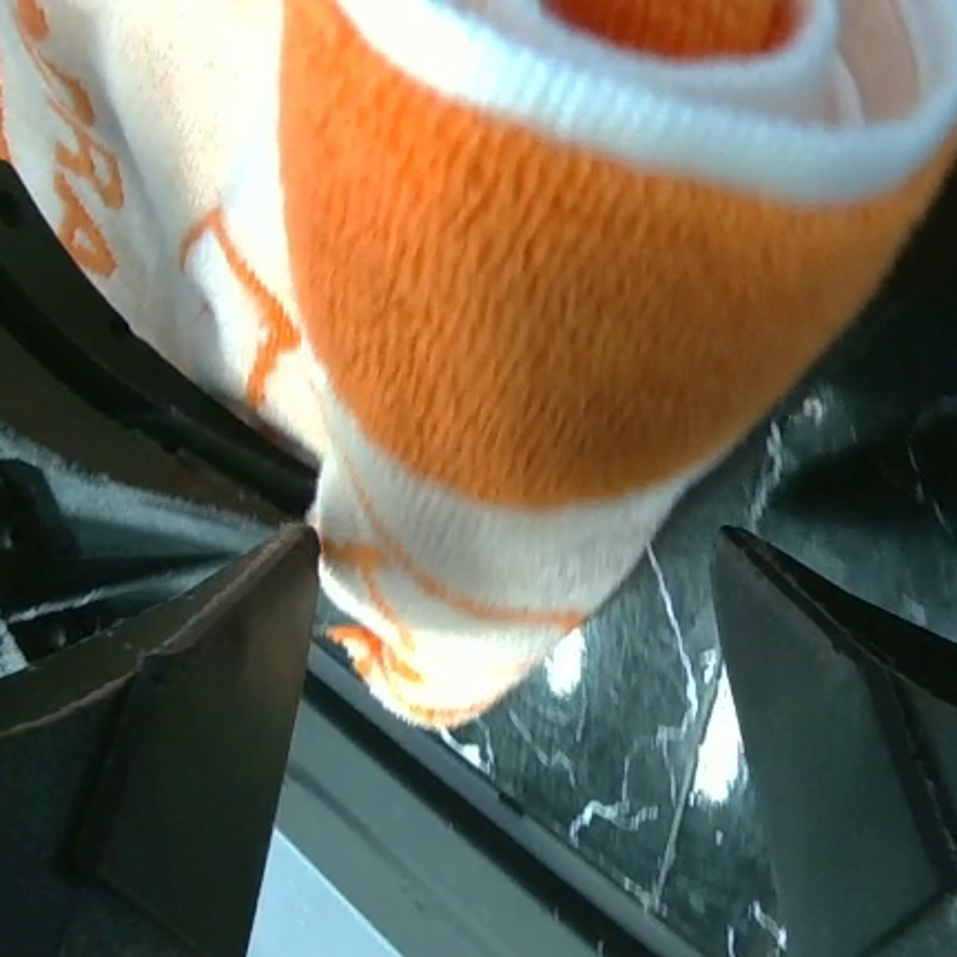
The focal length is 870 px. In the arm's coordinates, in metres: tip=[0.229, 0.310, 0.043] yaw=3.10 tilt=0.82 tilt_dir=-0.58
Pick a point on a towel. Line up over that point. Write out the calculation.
Towel: pixel (501, 191)
Spot straight below the gripper: (512, 547)
Gap right in the image ≈ 0.029 m
Gap up in the image ≈ 0.069 m
Image right, in the arm's axes = (cos(yaw), sin(yaw)) = (cos(3.10), sin(3.10)) = (-0.999, 0.042)
Image up, in the arm's axes = (-sin(yaw), cos(yaw)) = (-0.042, -0.999)
Move = gap right · image right + gap up · image up = 0.029 · (-0.999, 0.042) + 0.069 · (-0.042, -0.999) = (-0.032, -0.068) m
Target = tip + move = (0.229, 0.310) + (-0.032, -0.068) = (0.197, 0.242) m
Length of the move = √((-0.032)² + (-0.068)²) = 0.075 m
Lined up before moving (within 0.02 m)? 0.075 ≥ 0.02, so no
